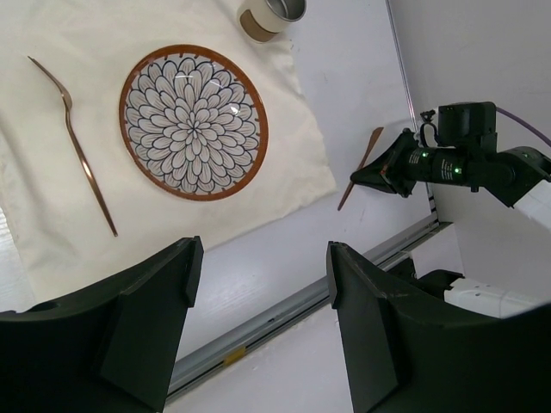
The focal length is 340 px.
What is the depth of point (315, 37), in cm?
60.6
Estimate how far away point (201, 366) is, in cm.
47.2
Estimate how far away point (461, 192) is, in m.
0.79
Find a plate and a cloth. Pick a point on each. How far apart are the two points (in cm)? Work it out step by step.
Plate: at (194, 122), depth ≈ 46.5 cm
Cloth: at (90, 43), depth ≈ 40.1 cm
Offset in the image plane ≈ 13.5 cm
Depth offset = 46.5 − 40.1 = 6.4 cm
Straight-line distance = √(offset in the image plane² + depth offset²) = √(13.5² + 6.4²) = 14.9 cm
